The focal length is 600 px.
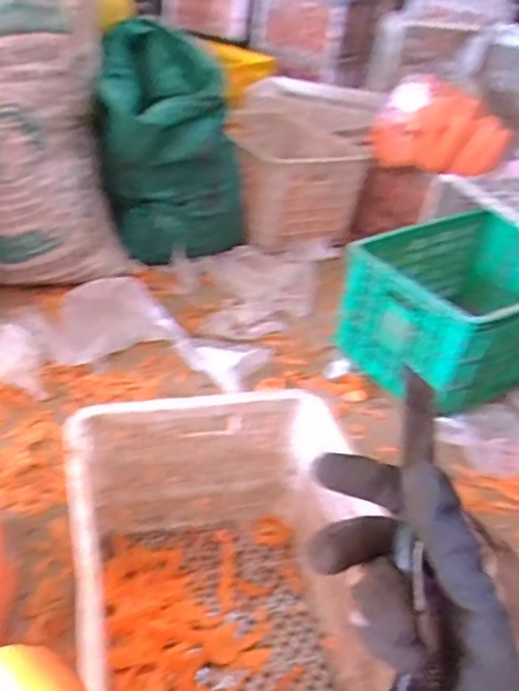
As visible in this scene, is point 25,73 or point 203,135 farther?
point 203,135

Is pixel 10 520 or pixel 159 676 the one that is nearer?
pixel 159 676

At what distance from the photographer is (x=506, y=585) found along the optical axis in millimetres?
270

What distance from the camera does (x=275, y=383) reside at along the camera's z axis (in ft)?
4.34

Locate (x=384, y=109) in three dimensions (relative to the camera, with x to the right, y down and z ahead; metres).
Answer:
(0.340, -0.652, 1.800)

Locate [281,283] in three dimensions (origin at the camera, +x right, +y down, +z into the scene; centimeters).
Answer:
(5.7, -16.9, 172.3)

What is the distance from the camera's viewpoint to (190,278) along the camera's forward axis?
1680 mm

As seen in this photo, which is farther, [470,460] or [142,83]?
[142,83]

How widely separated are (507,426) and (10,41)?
128.5cm

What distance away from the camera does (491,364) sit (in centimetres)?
126.8

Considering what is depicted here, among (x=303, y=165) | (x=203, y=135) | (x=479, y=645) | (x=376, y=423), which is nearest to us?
(x=479, y=645)

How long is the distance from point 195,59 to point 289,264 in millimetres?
596

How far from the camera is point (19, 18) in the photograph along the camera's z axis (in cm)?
126.3

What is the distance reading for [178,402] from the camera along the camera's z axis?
2.669ft

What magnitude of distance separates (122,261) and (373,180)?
817mm

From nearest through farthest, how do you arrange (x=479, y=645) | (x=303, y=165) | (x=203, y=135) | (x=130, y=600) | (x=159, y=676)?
(x=479, y=645) → (x=159, y=676) → (x=130, y=600) → (x=203, y=135) → (x=303, y=165)

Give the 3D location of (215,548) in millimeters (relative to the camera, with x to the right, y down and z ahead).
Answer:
(-70, 325, 939)

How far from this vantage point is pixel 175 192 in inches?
61.73

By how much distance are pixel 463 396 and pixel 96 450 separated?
819 millimetres

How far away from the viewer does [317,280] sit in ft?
6.00

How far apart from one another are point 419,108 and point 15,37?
1.13 meters

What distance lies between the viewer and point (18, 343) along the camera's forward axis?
1.20 meters

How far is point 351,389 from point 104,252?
71.3 centimetres
